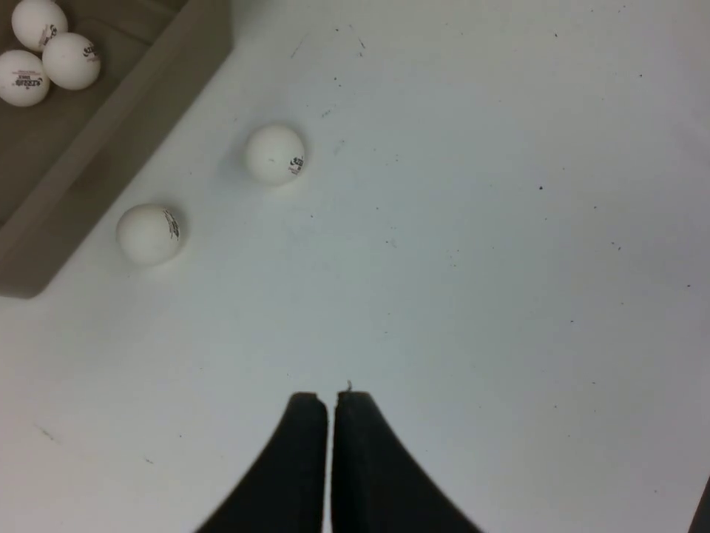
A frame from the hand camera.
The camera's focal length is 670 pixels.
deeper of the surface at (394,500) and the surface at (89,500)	The surface at (89,500)
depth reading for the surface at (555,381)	39.1 cm
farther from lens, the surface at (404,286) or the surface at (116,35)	The surface at (116,35)
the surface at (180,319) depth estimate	42.5 cm
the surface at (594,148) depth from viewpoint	44.8 cm
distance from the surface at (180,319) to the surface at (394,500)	36.4 cm
